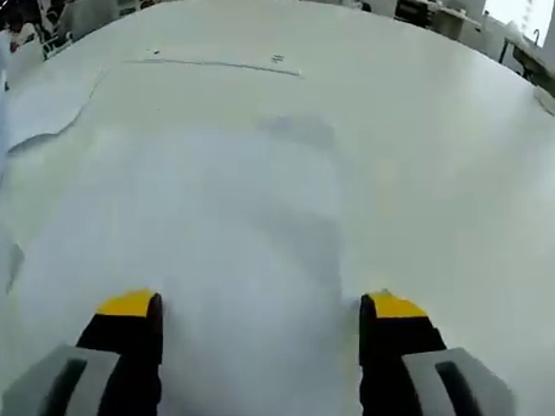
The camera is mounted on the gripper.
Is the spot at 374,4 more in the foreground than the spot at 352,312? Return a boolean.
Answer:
false
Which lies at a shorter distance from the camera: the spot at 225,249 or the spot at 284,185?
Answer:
the spot at 225,249
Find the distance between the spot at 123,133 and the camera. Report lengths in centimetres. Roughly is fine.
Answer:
around 20 cm
